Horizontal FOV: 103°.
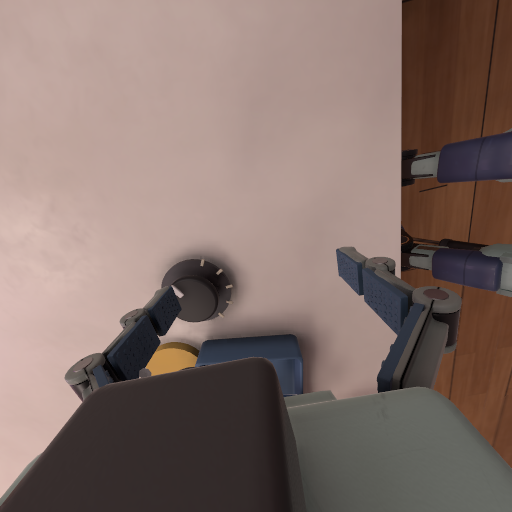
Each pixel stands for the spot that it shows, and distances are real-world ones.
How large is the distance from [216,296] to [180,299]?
0.157 feet

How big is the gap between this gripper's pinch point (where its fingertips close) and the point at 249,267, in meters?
0.126

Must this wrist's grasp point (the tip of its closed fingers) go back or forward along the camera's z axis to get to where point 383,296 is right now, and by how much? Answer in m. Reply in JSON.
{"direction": "back", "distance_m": 0.065}

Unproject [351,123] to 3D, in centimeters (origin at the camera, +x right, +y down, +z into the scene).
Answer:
(11.1, -15.4, 23.5)

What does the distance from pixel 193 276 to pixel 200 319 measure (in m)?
0.063

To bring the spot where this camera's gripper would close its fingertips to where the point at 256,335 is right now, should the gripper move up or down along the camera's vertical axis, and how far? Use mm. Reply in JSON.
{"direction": "down", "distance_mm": 113}

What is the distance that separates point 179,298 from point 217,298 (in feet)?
0.163

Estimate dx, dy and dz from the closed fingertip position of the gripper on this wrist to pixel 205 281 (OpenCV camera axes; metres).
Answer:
(-0.065, 0.013, 0.093)

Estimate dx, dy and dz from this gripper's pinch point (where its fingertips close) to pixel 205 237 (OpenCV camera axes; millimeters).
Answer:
(-69, -46, 110)

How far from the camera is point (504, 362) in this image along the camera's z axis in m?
1.449

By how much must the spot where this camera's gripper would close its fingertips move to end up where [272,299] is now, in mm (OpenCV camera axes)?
(27, 47, 145)

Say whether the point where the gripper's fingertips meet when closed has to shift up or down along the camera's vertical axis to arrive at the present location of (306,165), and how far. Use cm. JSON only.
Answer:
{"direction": "up", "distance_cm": 13.3}

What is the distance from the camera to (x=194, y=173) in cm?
25.3

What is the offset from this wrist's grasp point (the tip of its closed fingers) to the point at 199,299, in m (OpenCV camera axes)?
(-0.074, 0.037, 0.098)

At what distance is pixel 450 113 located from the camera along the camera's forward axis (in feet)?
3.041

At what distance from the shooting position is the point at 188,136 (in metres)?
0.239

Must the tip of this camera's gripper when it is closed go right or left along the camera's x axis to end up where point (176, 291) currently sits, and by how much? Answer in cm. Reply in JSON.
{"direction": "left", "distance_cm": 10.1}

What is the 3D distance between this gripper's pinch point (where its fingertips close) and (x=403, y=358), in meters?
0.117

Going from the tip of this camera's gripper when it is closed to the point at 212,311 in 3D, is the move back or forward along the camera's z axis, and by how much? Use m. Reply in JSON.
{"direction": "forward", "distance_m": 0.104}

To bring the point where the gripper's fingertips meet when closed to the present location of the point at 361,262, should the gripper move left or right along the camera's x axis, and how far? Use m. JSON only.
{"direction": "right", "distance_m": 0.069}
